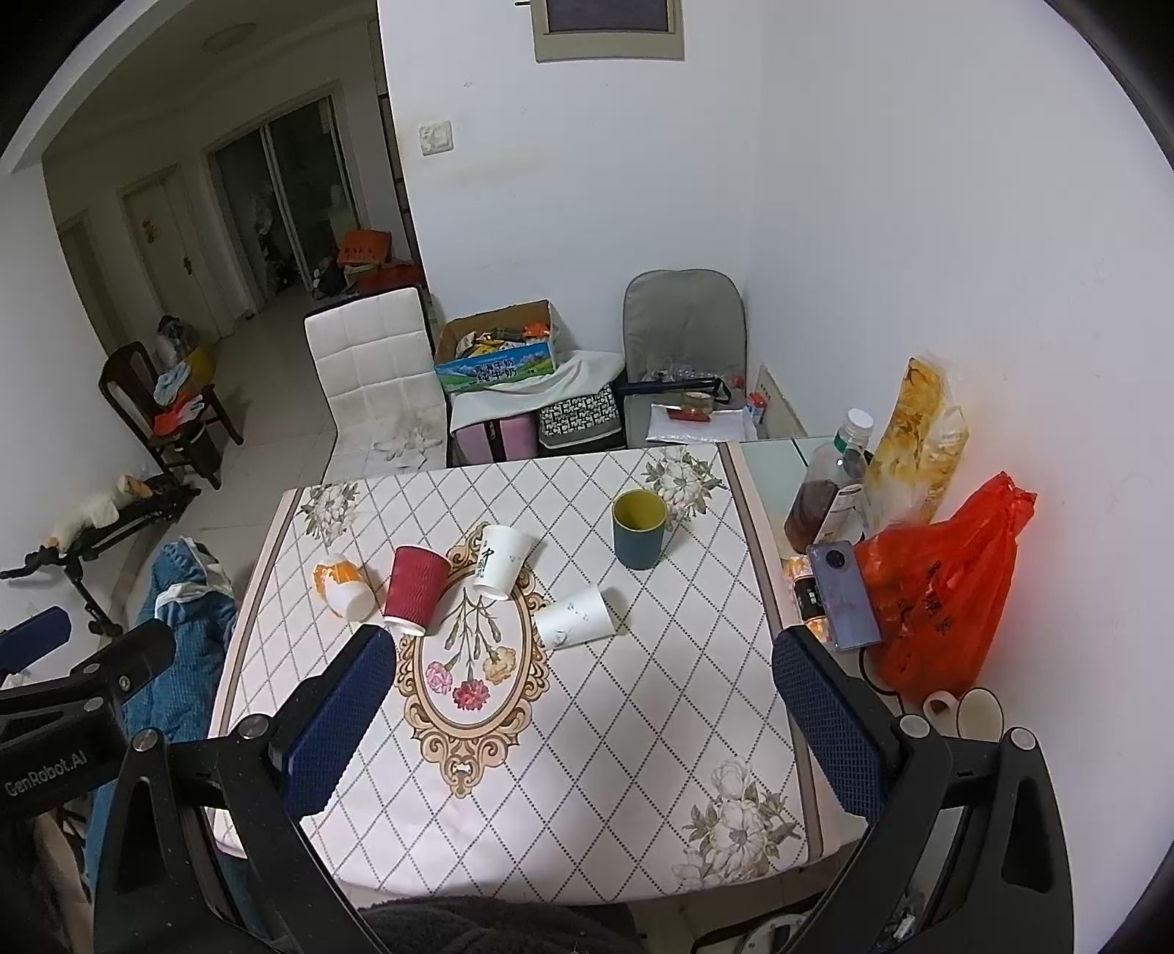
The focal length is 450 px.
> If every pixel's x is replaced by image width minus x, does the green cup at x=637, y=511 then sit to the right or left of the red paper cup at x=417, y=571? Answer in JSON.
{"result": "left"}
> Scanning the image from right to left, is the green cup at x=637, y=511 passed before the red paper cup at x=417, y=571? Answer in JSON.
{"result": "yes"}
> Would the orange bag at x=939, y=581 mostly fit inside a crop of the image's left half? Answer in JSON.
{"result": "no"}
